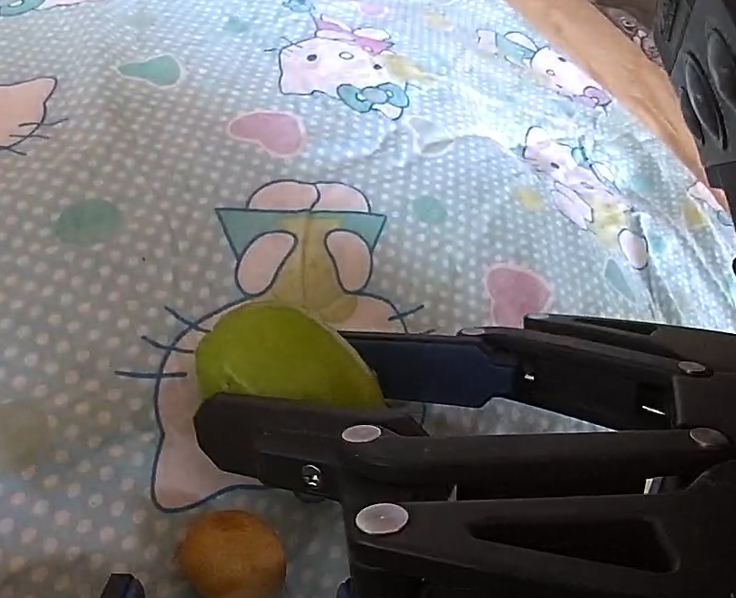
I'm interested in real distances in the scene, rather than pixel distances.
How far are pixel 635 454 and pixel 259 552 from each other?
0.081 m

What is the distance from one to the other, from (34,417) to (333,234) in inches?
4.68

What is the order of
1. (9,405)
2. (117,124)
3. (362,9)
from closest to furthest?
(9,405) → (117,124) → (362,9)

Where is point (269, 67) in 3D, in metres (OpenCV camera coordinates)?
(-0.042, -0.116, 0.260)

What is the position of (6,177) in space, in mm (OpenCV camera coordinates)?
(-115, -48, 158)

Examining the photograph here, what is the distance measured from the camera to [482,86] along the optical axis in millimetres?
351

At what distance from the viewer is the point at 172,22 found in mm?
261

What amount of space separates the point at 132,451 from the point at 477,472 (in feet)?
0.287

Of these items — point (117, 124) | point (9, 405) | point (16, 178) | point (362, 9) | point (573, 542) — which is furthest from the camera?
point (362, 9)

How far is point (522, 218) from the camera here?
25.5 centimetres

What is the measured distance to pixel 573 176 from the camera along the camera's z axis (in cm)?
33.4

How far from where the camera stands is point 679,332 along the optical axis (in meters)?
0.142

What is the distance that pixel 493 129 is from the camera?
1.030 feet

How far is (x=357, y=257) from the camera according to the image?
199 millimetres

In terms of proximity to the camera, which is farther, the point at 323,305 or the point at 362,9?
the point at 362,9

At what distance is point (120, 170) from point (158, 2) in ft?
0.519

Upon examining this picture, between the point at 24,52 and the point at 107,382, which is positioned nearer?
the point at 107,382

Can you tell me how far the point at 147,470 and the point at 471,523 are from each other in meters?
0.090

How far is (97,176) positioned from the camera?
0.174 meters

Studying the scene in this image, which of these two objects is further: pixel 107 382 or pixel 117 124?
pixel 117 124

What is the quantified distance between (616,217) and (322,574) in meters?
0.280

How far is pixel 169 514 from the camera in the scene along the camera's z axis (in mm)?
120

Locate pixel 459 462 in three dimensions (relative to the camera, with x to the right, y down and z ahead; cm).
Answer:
(1.4, 2.4, 8.1)
